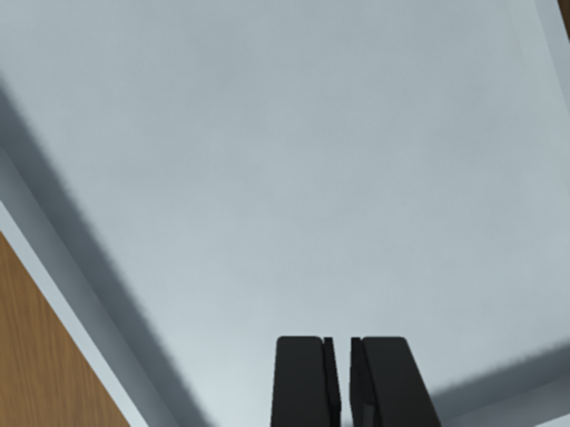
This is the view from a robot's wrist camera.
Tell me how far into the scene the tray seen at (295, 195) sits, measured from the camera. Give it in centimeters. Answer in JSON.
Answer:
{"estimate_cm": 20}
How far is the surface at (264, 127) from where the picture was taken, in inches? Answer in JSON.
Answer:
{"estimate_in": 8}
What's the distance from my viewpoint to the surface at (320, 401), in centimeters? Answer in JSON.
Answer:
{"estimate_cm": 9}
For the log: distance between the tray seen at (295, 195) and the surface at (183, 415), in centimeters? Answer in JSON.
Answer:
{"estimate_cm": 12}
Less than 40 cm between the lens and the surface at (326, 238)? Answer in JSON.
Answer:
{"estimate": true}
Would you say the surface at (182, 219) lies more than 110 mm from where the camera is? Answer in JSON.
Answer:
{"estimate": true}
